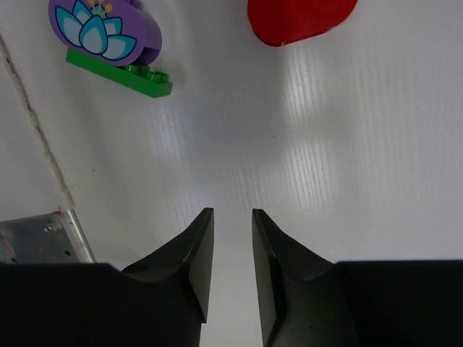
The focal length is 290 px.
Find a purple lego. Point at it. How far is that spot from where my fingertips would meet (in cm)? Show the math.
Where the fingertips would meet: pixel (231, 218), depth ≈ 14.9 cm
Purple lego: pixel (116, 32), depth ≈ 17.7 cm
Ahead = object depth - fingertip depth = 17.7 - 14.9 = 2.8 cm
Right of the fingertips ≈ -7.2 cm
Down from the fingertips ≈ -11.2 cm
Distance = √(ahead² + right² + down²) = √(2.8² + (-7.2)² + (-11.2)²) = 13.6 cm
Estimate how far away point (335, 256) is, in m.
0.248
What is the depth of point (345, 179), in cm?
22.3
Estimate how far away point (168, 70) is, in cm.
21.0
